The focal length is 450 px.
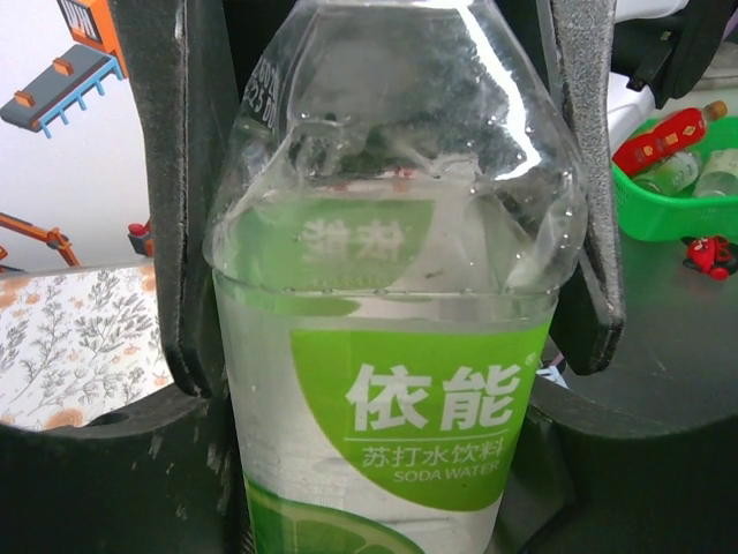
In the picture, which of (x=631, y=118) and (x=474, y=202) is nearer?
(x=474, y=202)

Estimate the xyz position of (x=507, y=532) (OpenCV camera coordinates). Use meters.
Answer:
(0.027, 0.048, 0.085)

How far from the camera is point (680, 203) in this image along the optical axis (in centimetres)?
62.5

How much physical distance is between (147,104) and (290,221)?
3.4 cm

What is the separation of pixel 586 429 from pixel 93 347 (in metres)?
0.624

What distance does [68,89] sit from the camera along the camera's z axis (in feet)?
1.864

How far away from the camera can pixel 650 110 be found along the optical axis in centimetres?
37.6

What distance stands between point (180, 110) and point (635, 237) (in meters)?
0.767

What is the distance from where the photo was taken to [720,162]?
73.8 cm

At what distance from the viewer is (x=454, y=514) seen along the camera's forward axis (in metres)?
0.079

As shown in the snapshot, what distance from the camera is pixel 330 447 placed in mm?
71

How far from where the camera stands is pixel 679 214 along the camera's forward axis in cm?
64.2

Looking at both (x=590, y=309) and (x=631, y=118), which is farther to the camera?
(x=631, y=118)

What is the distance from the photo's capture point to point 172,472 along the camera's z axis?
66mm

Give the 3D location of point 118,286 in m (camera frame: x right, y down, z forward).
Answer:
(-0.353, 0.013, 0.643)

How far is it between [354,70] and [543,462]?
0.067m

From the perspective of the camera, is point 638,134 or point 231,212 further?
point 638,134
